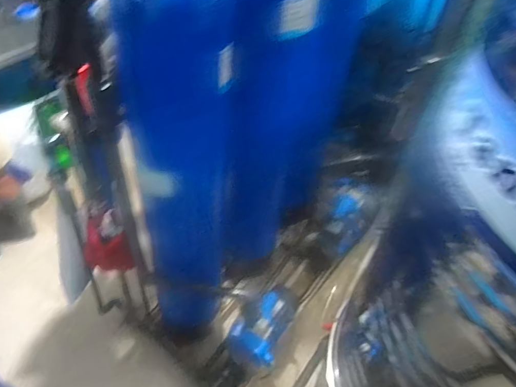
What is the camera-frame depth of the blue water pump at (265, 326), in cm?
129.4
